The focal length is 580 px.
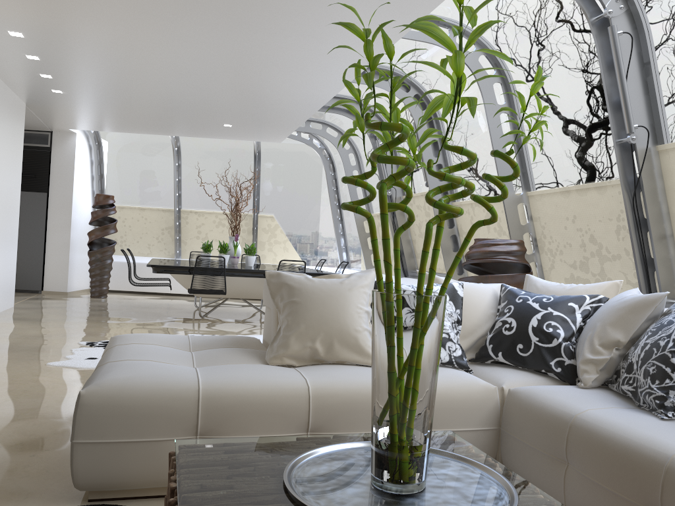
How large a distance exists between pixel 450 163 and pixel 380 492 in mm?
5986

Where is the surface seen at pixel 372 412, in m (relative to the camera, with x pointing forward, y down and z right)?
(1.57, 0.43, 0.09)

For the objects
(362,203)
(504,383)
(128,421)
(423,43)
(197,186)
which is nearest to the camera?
(362,203)

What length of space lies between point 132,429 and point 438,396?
4.29 feet

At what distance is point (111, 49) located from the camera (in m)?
5.75

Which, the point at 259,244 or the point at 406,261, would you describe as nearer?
the point at 406,261

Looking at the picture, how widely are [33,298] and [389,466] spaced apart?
961 centimetres

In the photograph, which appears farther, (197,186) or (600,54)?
(197,186)

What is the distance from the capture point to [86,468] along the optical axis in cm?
222

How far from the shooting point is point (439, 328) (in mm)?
1524

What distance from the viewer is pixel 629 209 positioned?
4.20 metres

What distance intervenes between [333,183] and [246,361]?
8.97m

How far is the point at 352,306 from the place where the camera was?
9.68 feet

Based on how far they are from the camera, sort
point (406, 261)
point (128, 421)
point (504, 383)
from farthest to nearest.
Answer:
point (406, 261)
point (504, 383)
point (128, 421)

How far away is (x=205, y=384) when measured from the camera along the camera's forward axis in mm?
2404

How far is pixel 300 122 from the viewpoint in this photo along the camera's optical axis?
8.48m

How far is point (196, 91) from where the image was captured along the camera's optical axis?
7.11 m

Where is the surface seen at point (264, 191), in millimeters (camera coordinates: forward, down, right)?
(11674, -1231, -1455)

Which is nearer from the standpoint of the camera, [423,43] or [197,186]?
[423,43]

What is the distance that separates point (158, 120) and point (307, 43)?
4.46 metres

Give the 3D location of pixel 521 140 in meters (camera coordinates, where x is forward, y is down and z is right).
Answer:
(5.64, -1.08, 1.78)

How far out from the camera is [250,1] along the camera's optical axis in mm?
4434

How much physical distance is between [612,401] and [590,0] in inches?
116
